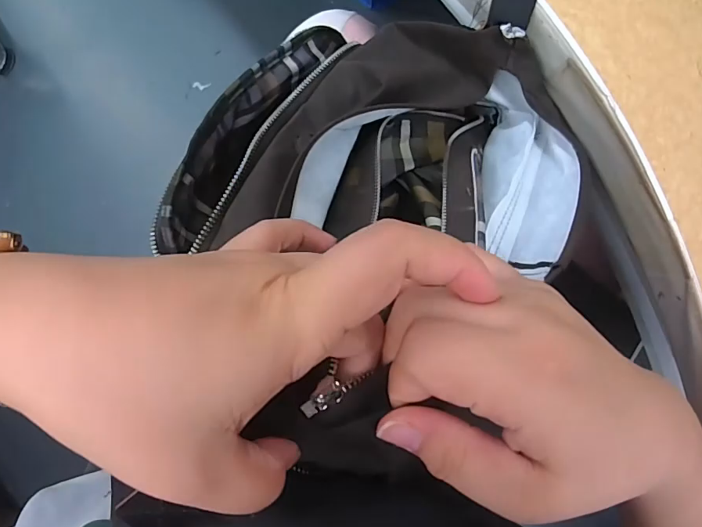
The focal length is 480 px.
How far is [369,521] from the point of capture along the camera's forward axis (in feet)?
0.62

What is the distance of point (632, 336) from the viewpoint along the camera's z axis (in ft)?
1.45

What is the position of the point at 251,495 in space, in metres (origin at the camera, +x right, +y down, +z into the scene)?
(-0.026, 0.065, 0.121)

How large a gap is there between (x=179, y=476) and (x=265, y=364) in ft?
0.12

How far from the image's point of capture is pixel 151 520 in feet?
0.50

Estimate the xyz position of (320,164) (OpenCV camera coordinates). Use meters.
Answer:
(-0.014, -0.050, 0.239)

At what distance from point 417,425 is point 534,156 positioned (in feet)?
0.65

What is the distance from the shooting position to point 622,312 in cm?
44.2

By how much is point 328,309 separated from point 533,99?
209 millimetres

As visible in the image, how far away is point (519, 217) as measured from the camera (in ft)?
0.83

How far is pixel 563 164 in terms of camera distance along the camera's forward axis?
256mm

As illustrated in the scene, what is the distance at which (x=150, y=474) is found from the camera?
0.10 m

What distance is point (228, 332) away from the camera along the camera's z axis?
0.11m

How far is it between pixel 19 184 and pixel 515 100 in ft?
3.90

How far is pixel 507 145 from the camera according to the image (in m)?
0.27

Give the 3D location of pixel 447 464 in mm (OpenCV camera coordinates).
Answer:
(32, 62, 140)

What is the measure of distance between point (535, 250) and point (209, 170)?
0.19m

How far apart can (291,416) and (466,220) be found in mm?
122
